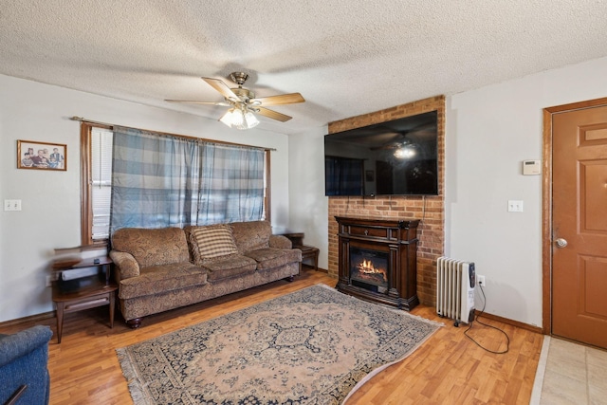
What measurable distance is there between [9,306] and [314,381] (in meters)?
3.06

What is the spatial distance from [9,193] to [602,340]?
18.0ft

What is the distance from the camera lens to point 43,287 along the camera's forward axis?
9.11ft

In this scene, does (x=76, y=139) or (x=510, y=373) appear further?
(x=76, y=139)

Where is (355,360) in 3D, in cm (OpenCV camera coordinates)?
(39, 120, 203)

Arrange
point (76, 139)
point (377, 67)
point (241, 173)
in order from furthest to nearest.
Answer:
point (241, 173)
point (76, 139)
point (377, 67)

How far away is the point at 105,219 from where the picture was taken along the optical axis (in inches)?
125

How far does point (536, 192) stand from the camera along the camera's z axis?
2502mm

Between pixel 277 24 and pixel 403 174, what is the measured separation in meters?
2.15

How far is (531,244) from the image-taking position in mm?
2539

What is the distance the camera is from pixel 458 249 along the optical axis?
3.00 meters

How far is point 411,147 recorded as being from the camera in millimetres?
3131

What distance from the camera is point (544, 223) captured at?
246 centimetres

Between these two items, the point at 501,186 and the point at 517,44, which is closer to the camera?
the point at 517,44

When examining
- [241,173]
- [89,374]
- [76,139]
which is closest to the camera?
[89,374]

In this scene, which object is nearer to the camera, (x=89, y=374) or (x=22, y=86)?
(x=89, y=374)

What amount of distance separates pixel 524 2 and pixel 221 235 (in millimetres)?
3597

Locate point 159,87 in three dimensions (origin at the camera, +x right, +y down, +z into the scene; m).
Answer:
(-1.52, -1.21, 2.84)

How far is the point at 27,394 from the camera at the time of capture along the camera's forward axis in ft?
3.77

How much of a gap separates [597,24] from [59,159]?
4725 millimetres

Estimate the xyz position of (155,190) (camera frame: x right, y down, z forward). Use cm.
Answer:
(-191, -16, 346)

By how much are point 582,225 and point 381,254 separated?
5.85 ft

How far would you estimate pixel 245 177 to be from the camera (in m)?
4.35
